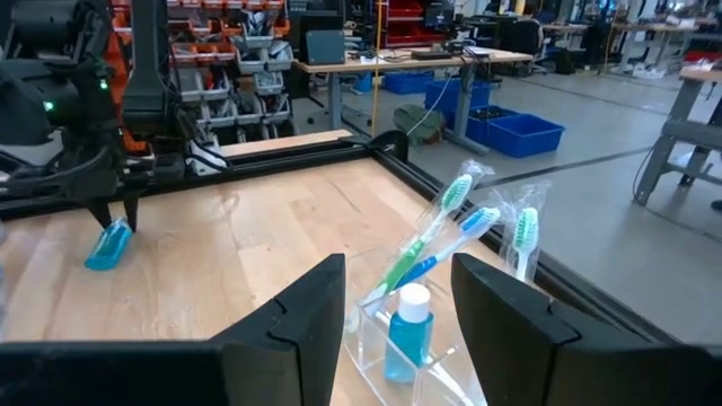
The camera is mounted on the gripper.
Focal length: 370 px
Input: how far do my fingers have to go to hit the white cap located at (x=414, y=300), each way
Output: You'd move 0.027 m right, 0.104 m down and 0.129 m forward.
